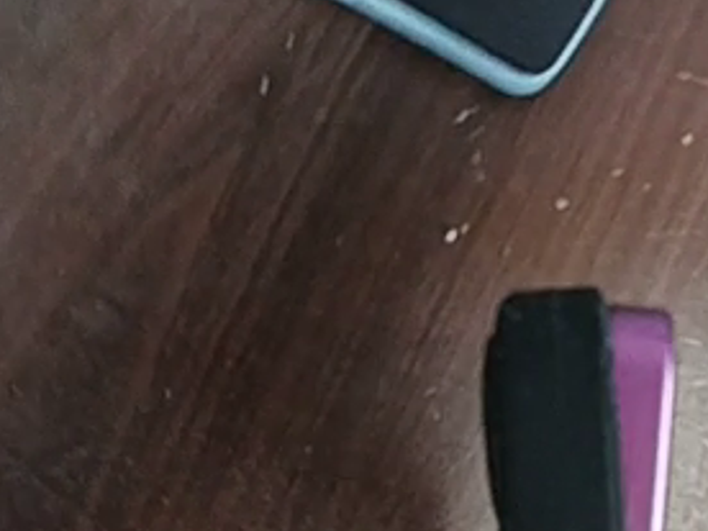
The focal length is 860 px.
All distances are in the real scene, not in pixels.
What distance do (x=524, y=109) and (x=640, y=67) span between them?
0.06m

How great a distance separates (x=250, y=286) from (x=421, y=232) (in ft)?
0.21

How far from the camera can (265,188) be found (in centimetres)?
30.6

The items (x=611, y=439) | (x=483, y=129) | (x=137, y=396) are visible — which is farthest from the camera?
(x=483, y=129)

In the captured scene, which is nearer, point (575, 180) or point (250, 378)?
point (250, 378)

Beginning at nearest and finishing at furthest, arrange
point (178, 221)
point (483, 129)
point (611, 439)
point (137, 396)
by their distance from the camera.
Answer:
point (611, 439)
point (137, 396)
point (178, 221)
point (483, 129)

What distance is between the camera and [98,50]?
321 millimetres

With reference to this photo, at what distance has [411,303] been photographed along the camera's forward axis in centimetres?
29.5

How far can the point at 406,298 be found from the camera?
11.65 inches

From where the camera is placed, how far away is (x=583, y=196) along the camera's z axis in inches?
12.37

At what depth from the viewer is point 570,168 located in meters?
0.32

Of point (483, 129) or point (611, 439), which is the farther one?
point (483, 129)

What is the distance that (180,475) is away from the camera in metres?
0.27

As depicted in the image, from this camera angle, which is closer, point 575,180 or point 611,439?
point 611,439

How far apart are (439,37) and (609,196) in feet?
0.29

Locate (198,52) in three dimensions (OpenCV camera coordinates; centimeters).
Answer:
(-6.1, -8.1, 32.3)

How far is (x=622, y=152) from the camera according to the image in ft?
1.05

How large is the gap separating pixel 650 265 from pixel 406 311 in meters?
0.09

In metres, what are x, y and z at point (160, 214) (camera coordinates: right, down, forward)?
(-0.068, -0.018, 0.300)

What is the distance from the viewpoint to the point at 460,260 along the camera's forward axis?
30.2 centimetres

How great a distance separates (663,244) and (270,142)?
0.495ft

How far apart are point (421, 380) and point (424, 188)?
70mm

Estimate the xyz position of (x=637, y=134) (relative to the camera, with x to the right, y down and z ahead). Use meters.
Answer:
(0.110, -0.053, 0.326)
